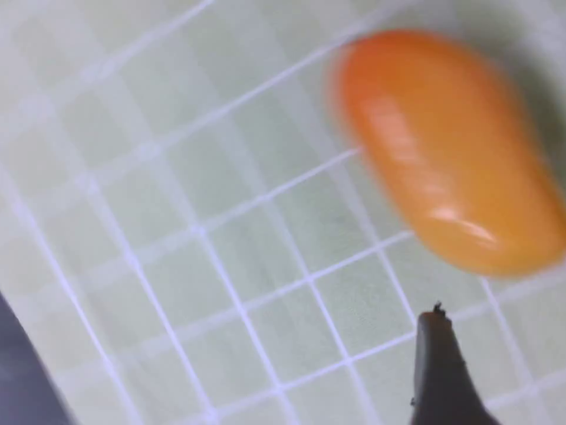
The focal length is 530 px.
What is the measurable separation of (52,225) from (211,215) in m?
0.085

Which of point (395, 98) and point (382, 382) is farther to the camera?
point (382, 382)

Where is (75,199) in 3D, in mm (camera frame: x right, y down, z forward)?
(-107, -6, 286)

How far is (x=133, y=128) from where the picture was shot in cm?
27.7

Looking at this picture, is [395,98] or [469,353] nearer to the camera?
[395,98]

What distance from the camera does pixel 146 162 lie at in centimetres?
27.8

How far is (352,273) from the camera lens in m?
0.269

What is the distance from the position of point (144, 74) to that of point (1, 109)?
0.079 m

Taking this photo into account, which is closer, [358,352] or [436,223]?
[436,223]

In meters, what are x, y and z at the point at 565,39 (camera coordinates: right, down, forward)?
(0.130, -0.080, 0.242)

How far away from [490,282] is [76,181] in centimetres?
21.7

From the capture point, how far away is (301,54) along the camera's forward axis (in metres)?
0.261

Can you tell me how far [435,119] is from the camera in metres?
0.201

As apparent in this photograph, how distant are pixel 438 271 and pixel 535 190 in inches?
2.78

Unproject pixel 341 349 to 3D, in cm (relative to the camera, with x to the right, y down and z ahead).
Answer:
(3.0, 7.1, 27.4)

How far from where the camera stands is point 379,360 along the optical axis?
0.272 m

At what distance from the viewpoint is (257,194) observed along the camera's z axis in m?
0.271

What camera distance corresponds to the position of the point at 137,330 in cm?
28.8

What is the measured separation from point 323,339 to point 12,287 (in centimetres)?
16.9

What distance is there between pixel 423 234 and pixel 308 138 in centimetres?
7.8

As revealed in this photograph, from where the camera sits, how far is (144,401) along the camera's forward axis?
291 millimetres
